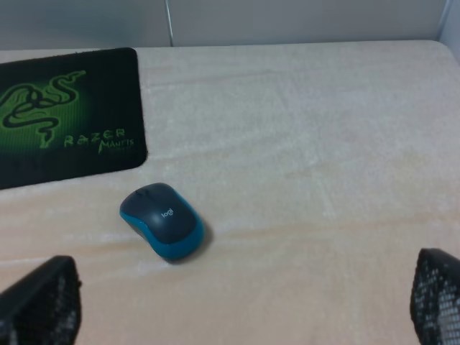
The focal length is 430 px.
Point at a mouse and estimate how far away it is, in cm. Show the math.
Pixel: (155, 210)
Endpoints: (144, 239), (185, 200)
Size in the image = sqrt((185 - 144)^2 + (239 - 200)^2) = 57 px
Actual size: about 5.3 cm
Depth = focal length * actual size / size in the image = 430 * 5.3 / 57 = 40.0 cm
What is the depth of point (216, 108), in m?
0.56
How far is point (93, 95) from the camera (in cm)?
58.0
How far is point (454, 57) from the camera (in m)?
0.62
